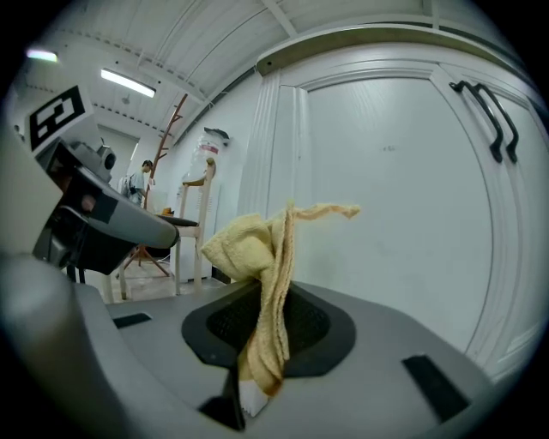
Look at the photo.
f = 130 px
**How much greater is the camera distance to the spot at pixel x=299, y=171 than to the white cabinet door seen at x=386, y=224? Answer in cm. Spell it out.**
five centimetres

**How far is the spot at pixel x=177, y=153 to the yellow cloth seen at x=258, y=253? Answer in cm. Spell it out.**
four hundred seven centimetres

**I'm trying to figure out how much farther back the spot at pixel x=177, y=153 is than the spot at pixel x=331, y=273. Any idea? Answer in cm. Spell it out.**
two hundred sixty-three centimetres

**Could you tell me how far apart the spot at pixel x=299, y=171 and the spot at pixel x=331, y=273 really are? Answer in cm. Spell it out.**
eleven centimetres

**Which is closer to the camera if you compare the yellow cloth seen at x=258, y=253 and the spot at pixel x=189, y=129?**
the yellow cloth seen at x=258, y=253

